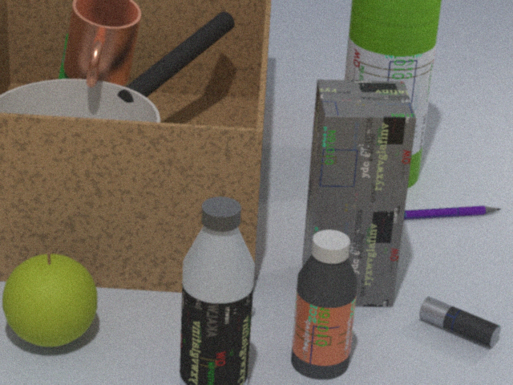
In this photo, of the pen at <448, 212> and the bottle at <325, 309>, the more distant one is the pen.
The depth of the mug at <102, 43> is 1.35 m.
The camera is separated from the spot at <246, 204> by 1.19 m.
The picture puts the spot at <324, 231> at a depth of 1.11 m.
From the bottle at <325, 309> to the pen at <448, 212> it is 0.31 m.
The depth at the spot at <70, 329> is 1.13 m.
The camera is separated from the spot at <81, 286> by 1.14 m.
